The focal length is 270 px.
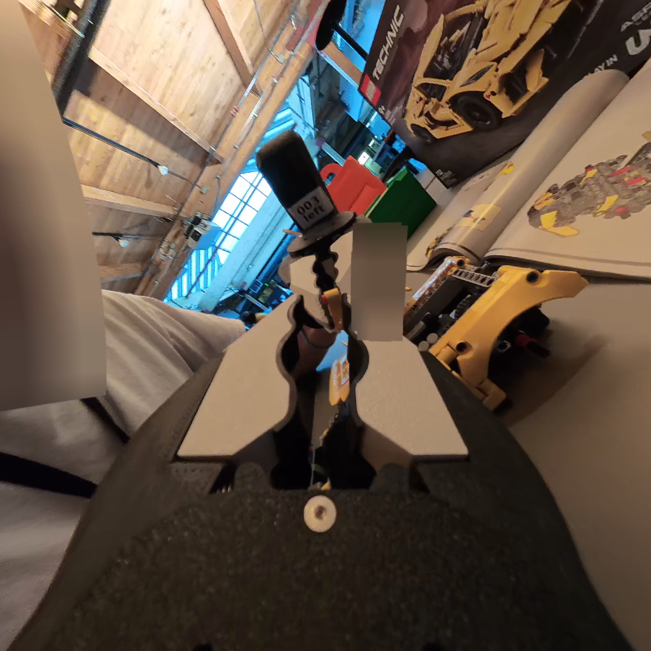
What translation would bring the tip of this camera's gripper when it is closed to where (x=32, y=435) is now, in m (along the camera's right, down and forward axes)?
(-0.237, 0.104, 0.069)

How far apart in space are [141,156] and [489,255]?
470.1cm

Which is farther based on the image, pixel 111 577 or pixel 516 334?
pixel 516 334

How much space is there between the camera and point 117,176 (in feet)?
11.508

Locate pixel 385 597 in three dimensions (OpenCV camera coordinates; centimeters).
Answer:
(0.9, 4.0, 4.0)

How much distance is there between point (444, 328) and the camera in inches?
7.56

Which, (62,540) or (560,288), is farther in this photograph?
(62,540)

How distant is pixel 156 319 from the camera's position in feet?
1.238

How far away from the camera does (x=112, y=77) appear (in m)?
2.704

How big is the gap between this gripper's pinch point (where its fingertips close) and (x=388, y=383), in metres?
0.080

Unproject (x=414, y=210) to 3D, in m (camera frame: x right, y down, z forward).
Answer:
(0.188, -0.243, 0.577)

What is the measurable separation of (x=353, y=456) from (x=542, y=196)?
0.797ft

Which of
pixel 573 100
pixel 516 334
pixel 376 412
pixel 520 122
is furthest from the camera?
pixel 520 122

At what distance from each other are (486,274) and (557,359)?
0.253 ft

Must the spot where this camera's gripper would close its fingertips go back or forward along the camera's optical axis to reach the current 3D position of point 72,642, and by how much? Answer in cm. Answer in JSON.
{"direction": "back", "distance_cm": 11.5}

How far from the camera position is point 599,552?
93mm

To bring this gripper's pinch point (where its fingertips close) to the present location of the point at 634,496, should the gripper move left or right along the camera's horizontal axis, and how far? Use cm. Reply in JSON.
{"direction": "right", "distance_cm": 10.7}

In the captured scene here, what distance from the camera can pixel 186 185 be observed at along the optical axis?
15.442 ft

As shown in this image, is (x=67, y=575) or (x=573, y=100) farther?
(x=573, y=100)

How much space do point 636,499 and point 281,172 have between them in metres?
0.281

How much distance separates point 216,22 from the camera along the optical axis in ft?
10.701

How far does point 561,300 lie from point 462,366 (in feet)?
0.274

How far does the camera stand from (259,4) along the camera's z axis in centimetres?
365.9

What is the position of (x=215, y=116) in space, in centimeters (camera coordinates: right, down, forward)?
(-173.3, -328.2, 428.8)

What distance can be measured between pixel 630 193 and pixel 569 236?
0.034m

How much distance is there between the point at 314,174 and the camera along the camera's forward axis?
24.5 cm

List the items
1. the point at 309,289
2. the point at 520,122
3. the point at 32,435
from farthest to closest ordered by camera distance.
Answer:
the point at 520,122
the point at 32,435
the point at 309,289
